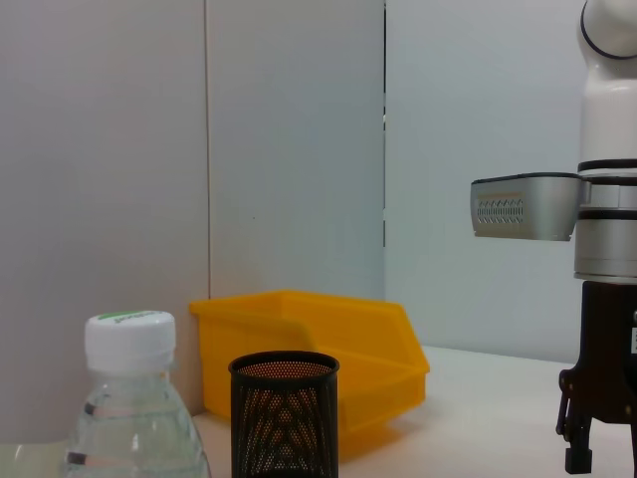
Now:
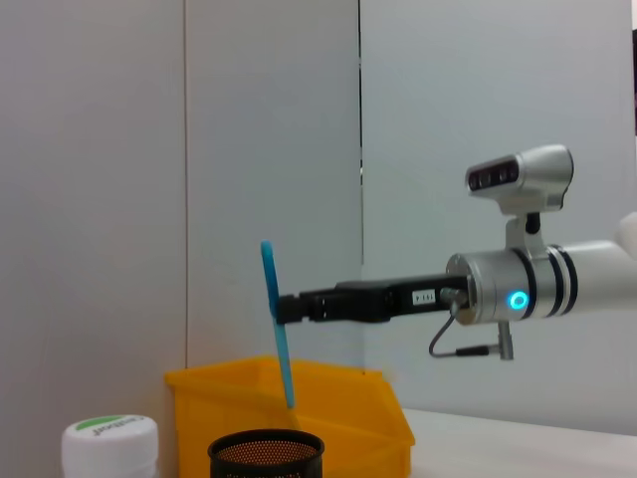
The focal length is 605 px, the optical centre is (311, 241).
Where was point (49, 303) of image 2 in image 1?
[77, 228]
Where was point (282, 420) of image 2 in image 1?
[300, 344]
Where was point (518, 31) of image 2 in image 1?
out of view
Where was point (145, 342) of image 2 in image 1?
[170, 270]
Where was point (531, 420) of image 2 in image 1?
[549, 358]
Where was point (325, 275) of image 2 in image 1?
[347, 213]
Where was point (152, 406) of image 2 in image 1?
[178, 331]
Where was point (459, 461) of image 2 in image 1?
[474, 392]
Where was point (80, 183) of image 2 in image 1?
[104, 113]
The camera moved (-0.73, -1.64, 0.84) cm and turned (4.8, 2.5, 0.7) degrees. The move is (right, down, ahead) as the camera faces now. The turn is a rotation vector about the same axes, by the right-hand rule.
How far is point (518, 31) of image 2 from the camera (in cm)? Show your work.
In image 1: out of view, so can't triangulate
Estimated depth: about 89.5 cm
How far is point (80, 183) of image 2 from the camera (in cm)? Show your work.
In image 1: (104, 113)
Lens distortion: small
Corrected for the turn = (104, 113) rotated by (-4.8, -2.5, -0.7) degrees = (76, 166)
Shift in y = 166 - 183 = -17 px
Pixels from centre = 166 - 241 = -75 px
Depth = (focal length * move down - pixels from centre * move ahead) / shift = (605 * (-1.64) - (-75) * 0.84) / (-17) = (-992.2 - (-63)) / (-17) = -929.2 / (-17) = 54.7 cm
